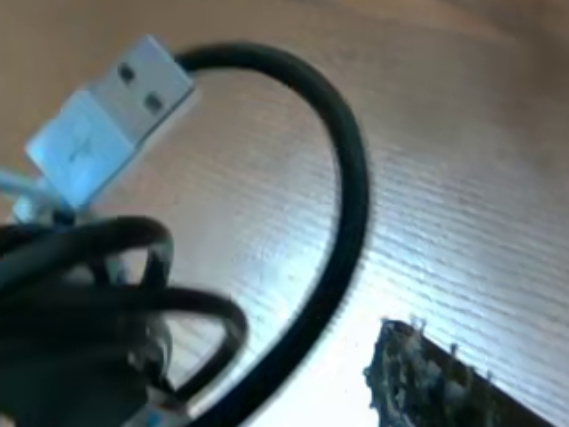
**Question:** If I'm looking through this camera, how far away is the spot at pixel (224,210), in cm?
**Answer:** Approximately 27.4 cm.

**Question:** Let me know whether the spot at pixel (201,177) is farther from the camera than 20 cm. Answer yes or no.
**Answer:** Yes

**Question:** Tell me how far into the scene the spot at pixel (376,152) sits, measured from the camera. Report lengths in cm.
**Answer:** Looks like 24.2 cm.

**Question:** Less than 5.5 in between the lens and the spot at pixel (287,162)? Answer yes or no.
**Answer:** No

